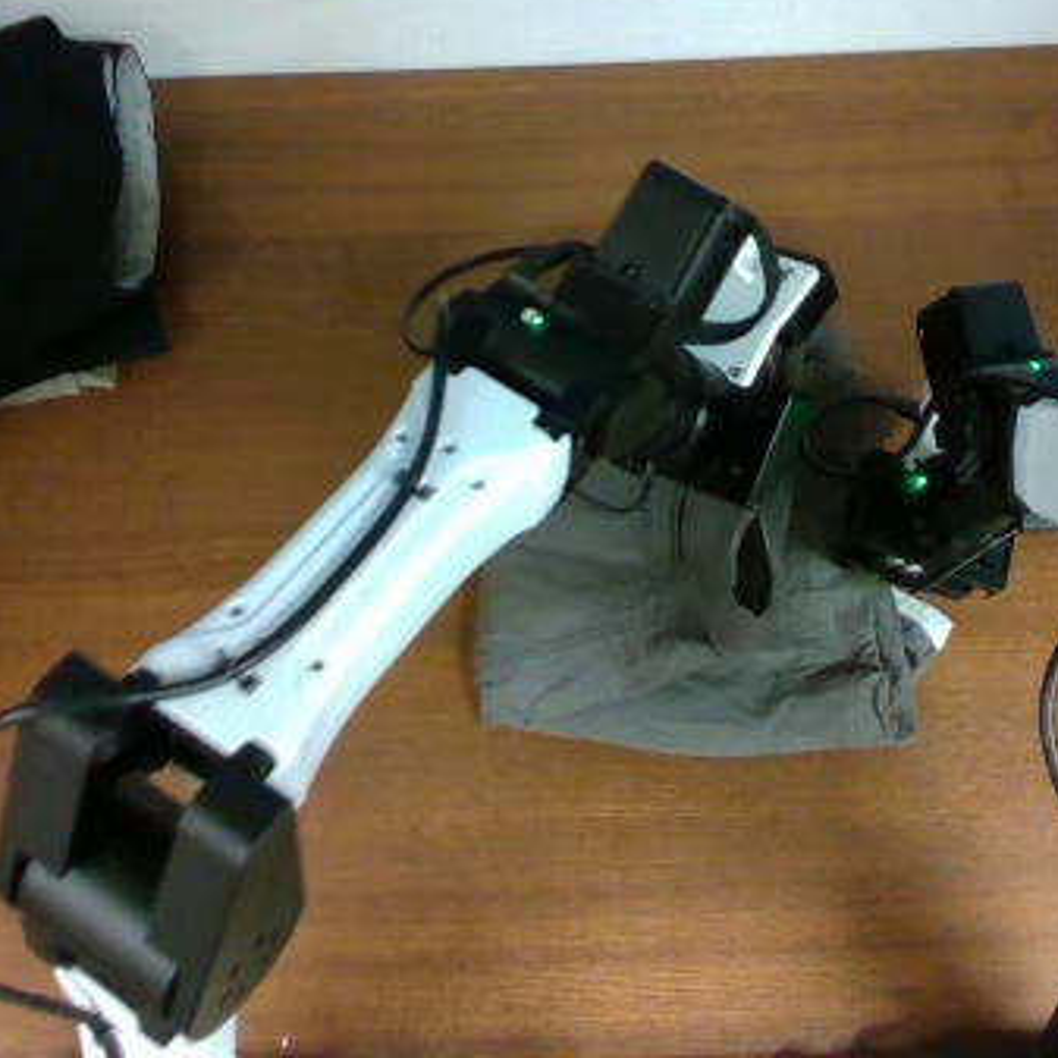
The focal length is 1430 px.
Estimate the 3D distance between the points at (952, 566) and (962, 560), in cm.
0.8
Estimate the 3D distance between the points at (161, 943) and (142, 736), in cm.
6.6
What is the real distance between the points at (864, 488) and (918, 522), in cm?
4.3
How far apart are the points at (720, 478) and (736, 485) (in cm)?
1.0
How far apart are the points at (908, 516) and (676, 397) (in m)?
0.24
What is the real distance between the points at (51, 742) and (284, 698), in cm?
7.2
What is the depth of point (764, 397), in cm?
69.1
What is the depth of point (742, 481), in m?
0.69
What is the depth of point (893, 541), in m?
0.85
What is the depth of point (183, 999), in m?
0.46
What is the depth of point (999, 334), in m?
0.77
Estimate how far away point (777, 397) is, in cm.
68.7
